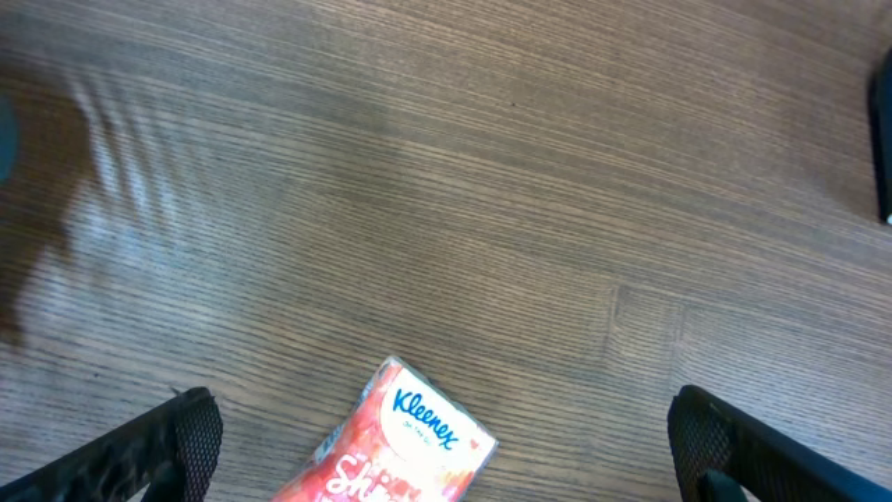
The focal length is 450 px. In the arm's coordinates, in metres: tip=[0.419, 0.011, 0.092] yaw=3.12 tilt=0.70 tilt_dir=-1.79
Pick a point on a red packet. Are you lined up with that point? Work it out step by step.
Red packet: pixel (410, 448)
Going straight down, the gripper lands at: (409, 388)
Gap right in the picture ≈ 0.001 m
Gap up in the picture ≈ -0.020 m
Picture right, in the arm's axes = (cos(yaw), sin(yaw)) = (cos(3.12), sin(3.12)) = (-1.000, 0.022)
Picture up, in the arm's axes = (-sin(yaw), cos(yaw)) = (-0.022, -1.000)
Move = gap right × picture right + gap up × picture up = 0.001 × (-1.000, 0.022) + (-0.020) × (-0.022, -1.000) = (-0.001, 0.020) m
Target = tip + move = (0.419, 0.011) + (-0.001, 0.020) = (0.418, 0.031) m
Distance to move = √((-0.001)² + 0.020²) = 0.02002 m
Lined up (within 0.02 m)? 0.02002 ≥ 0.02, so no
